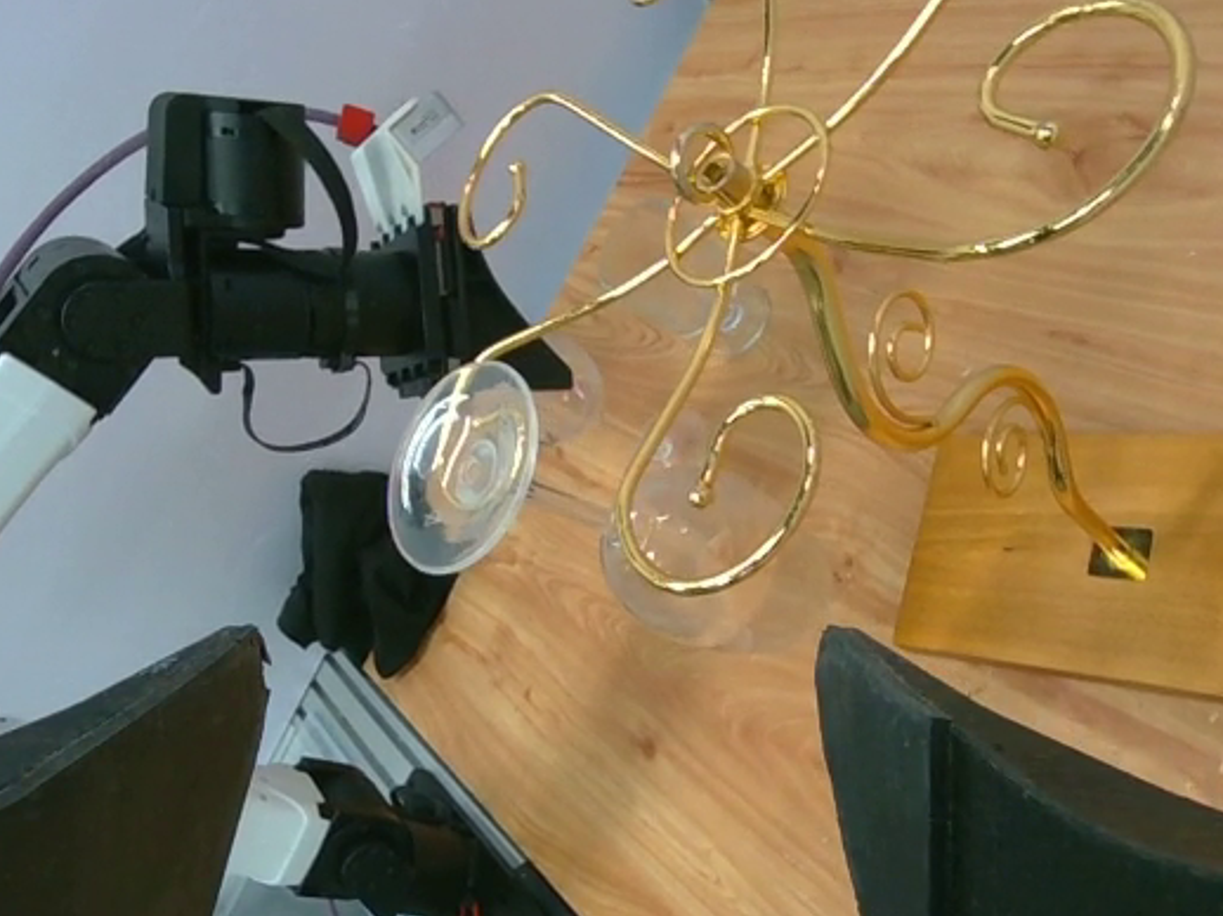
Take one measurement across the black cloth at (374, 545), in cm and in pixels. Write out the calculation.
True size ≈ 17.0 cm
Edges: (356, 662), (386, 476)
Apparent size = √((386 - 356)² + (662 - 476)²) = 188 px
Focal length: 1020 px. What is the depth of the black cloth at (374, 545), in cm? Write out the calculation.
Depth = focal length · true size / apparent size = 1020 · 17.0 / 188 = 92.2 cm
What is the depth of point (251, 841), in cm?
60.1
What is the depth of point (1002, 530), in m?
0.52
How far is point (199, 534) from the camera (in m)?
0.87
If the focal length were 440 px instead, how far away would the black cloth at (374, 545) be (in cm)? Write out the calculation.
Depth = focal length · true size / apparent size = 440 · 17.0 / 188 = 39.8 cm
